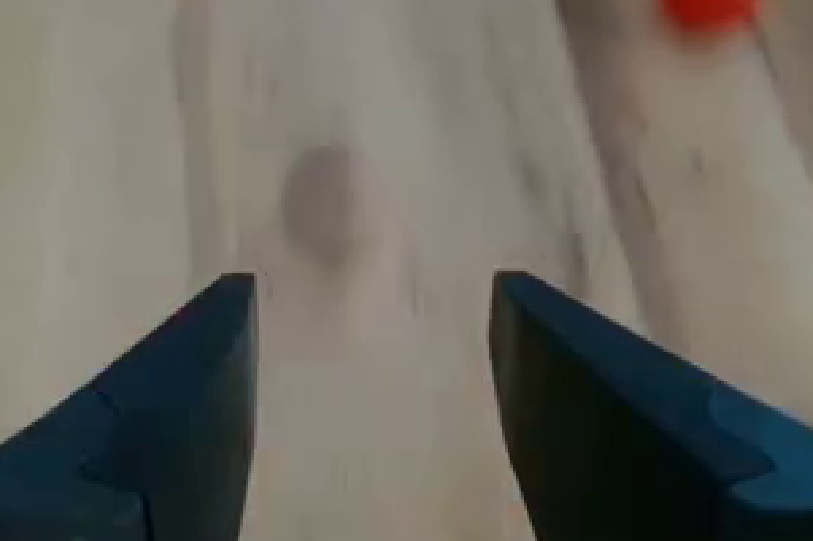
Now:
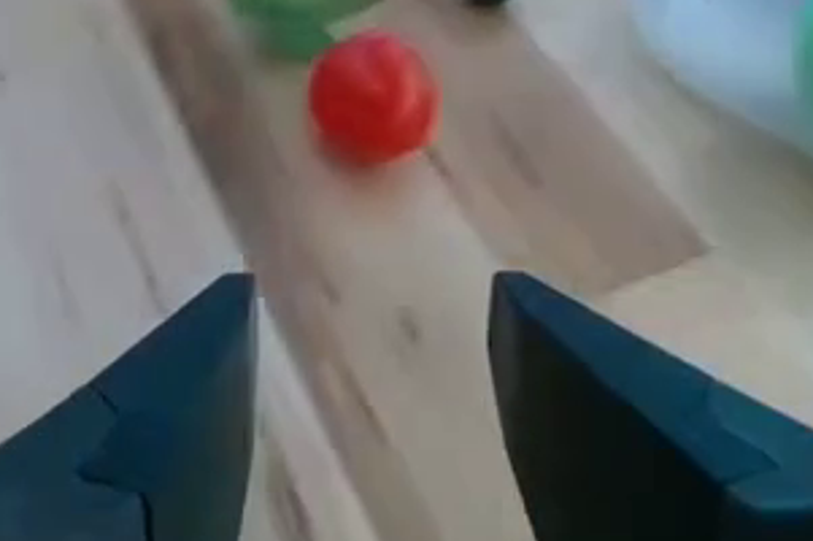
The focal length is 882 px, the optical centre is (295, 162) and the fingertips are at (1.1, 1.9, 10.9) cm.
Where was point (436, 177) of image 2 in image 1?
[753, 44]
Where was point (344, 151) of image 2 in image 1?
[676, 19]
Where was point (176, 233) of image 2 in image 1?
[534, 72]
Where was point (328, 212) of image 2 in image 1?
[652, 65]
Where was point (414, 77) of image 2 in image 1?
out of view
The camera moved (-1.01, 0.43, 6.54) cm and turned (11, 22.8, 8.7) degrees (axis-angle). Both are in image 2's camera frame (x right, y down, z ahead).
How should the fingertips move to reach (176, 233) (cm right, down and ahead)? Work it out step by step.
Same point in image 1: (534, 72)
Lens distortion: small
Without the rotation = (534, 72) rotated by (-11, -22.8, -8.7) degrees = (174, 236)
Parallax in y = 236 - 233 = 3 px, too small to triangulate
Depth by eye: about 16.0 cm
Right of the camera = (x - centre x) * depth / focal length = (176 - 295) * 16.0 / 882 = -2.2 cm
Down from the camera = (y - centre y) * depth / focal length = (233 - 162) * 16.0 / 882 = 1.3 cm
From the fingertips = (right, down, depth) - fingertips = (-2.2, 1.3, 16.0) - (1.1, 1.9, 10.9) = (-3.3, -0.6, 5.1) cm
Between the fingers? no
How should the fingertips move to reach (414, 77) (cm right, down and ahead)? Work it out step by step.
Same point in image 1: out of view, so can't triangulate
Depth by eye: about 16.9 cm
Right of the camera = (x - centre x) * depth / focal length = (414 - 295) * 16.9 / 882 = 2.3 cm
Down from the camera = (y - centre y) * depth / focal length = (77 - 162) * 16.9 / 882 = -1.6 cm
From the fingertips = (right, down, depth) - fingertips = (2.3, -1.6, 16.9) - (1.1, 1.9, 10.9) = (1.2, -3.5, 6.0) cm
Between the fingers? no
